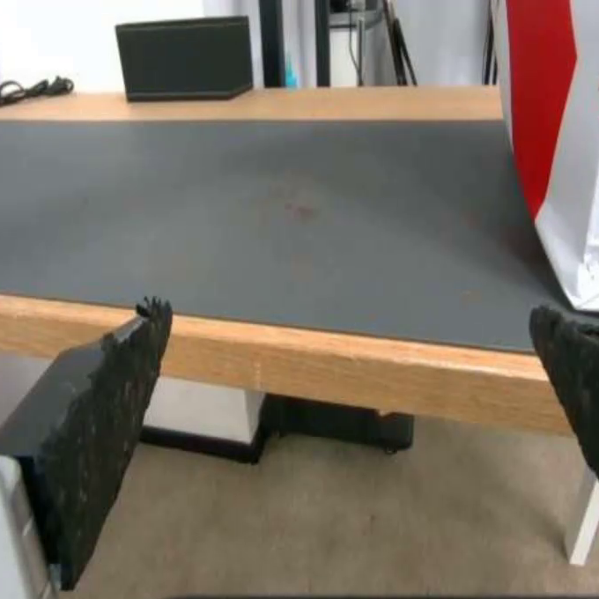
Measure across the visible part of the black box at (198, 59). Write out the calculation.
Actual size ~ 22.4 cm
Edges: (121, 65), (251, 56)
Size in pixels = sqrt((251 - 121)**2 + (65 - 56)**2) = 130 px
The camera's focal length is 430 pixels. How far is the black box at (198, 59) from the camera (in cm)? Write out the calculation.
Depth = focal length * actual size / size in pixels = 430 * 22.4 / 130 = 74.1 cm
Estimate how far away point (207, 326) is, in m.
0.227
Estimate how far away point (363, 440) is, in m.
1.216
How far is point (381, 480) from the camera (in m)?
1.152
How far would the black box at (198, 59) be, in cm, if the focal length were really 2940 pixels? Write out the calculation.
Depth = focal length * actual size / size in pixels = 2940 * 22.4 / 130 = 506.6 cm
